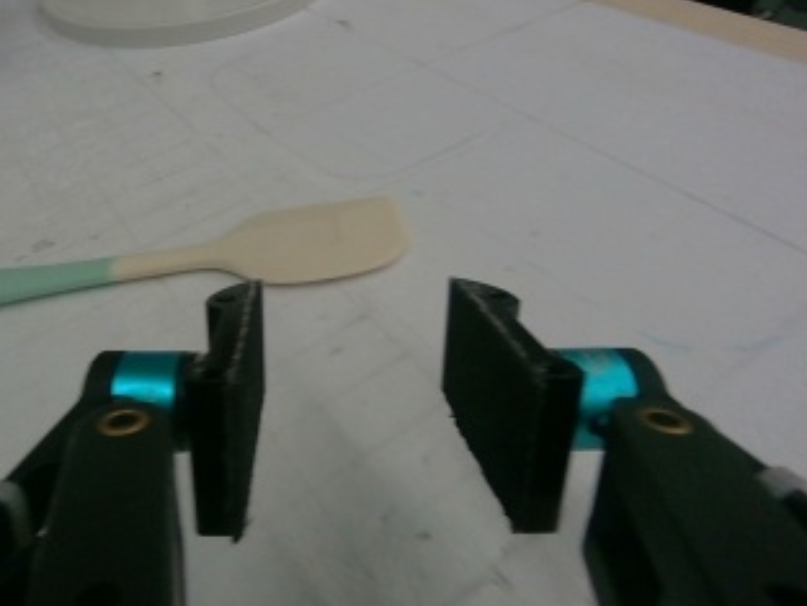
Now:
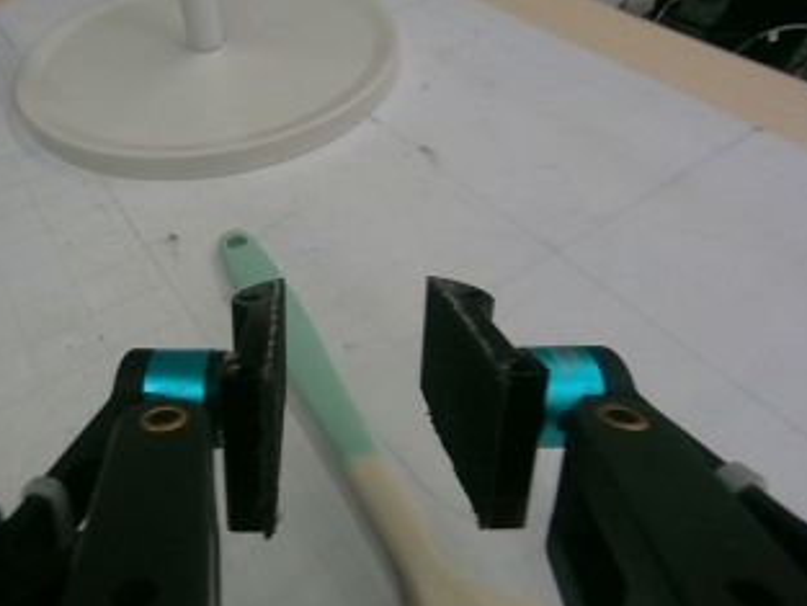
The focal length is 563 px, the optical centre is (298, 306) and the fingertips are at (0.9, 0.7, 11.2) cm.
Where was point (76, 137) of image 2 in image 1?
[86, 21]
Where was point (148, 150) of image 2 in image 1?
[138, 24]
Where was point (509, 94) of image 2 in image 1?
out of view
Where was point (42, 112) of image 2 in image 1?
[59, 7]
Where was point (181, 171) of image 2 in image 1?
[162, 38]
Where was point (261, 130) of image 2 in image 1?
[221, 10]
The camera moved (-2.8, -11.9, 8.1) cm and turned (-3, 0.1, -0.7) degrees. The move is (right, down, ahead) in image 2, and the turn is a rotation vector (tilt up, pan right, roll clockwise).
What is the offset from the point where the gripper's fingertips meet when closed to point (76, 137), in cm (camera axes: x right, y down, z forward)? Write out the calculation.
In image 1: (86, 21)
Lens distortion: small
With the camera's turn undone = (86, 21) rotated by (3, -0.1, 0.7) degrees = (83, -20)
Shift in y = -20 − 137 = -157 px
Pixels from centre = -20 − 306 = -326 px
Depth = (focal length × move down − pixels from centre × move ahead) ÷ shift = (563 × (-11.9) − (-326) × 8.1) ÷ (-157) = (-6699.7 − (-2640.6)) ÷ (-157) = -4059.1 ÷ (-157) = 25.9 cm
Right of the camera = (x − centre x) × depth ÷ focal length = (76 − 298) × 25.9 ÷ 563 = -10.2 cm
Down from the camera = (y − centre y) × depth ÷ focal length = (137 − 306) × 25.9 ÷ 563 = -7.8 cm
Offset = (right, down, depth) − fingertips = (-10.2, -7.8, 25.9) − (0.9, 0.7, 11.2) = (-11.1, -8.5, 14.7) cm
Would closing now pinch that exact spot? no
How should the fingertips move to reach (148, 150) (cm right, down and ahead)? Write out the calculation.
In image 1: (138, 24)
Lens distortion: small
With the camera's turn undone = (138, 24) rotated by (3, -0.1, 0.7) degrees = (136, -16)
Shift in y = -16 − 150 = -166 px
Pixels from centre = -16 − 306 = -322 px
Depth = (focal length × move down − pixels from centre × move ahead) ÷ shift = (563 × (-11.9) − (-322) × 8.1) ÷ (-166) = (-6699.7 − (-2608.2)) ÷ (-166) = -4091.5 ÷ (-166) = 24.6 cm
Right of the camera = (x − centre x) × depth ÷ focal length = (148 − 298) × 24.6 ÷ 563 = -6.6 cm
Down from the camera = (y − centre y) × depth ÷ focal length = (150 − 306) × 24.6 ÷ 563 = -6.8 cm
Offset = (right, down, depth) − fingertips = (-6.6, -6.8, 24.6) − (0.9, 0.7, 11.2) = (-7.5, -7.5, 13.4) cm
Would closing now pinch that exact spot? no
